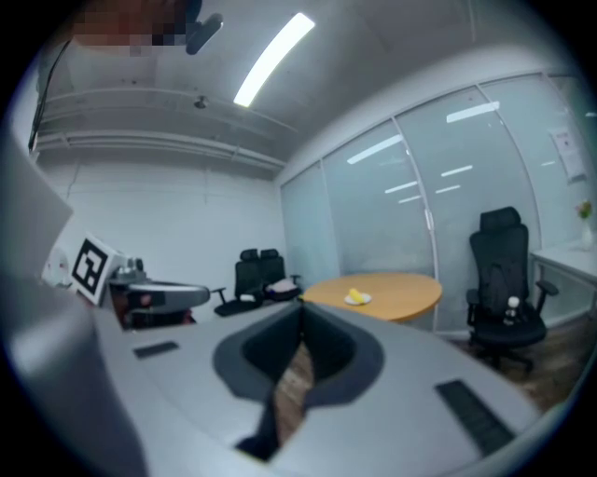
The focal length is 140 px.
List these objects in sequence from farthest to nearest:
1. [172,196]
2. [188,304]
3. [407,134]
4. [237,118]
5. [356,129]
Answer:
[237,118]
[172,196]
[356,129]
[407,134]
[188,304]

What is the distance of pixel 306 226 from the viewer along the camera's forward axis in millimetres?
2240

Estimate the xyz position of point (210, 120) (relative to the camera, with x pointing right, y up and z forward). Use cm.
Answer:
(-179.7, 225.9, 202.8)

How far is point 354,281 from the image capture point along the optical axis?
1.20 meters

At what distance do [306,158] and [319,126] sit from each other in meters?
0.59

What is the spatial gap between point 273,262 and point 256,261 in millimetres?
378

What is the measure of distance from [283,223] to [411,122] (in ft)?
8.14

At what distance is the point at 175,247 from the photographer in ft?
5.46

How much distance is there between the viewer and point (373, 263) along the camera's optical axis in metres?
1.44

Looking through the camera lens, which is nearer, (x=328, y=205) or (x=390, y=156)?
(x=390, y=156)

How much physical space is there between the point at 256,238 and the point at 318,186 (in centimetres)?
140.3

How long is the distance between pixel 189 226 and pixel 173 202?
499 millimetres

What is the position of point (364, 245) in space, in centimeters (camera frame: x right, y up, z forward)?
(72.2, -12.4, 153.0)

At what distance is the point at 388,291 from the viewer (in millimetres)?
816

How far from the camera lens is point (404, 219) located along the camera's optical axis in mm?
1195

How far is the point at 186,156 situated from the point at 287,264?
9.166 ft

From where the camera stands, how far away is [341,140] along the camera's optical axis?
1686 mm

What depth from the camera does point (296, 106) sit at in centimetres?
209.8

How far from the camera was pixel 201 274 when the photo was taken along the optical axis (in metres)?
1.81

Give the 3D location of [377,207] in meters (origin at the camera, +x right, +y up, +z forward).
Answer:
(0.822, 0.297, 1.399)

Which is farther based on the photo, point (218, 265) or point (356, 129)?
point (218, 265)

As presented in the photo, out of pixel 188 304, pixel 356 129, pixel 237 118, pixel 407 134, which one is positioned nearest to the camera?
pixel 188 304
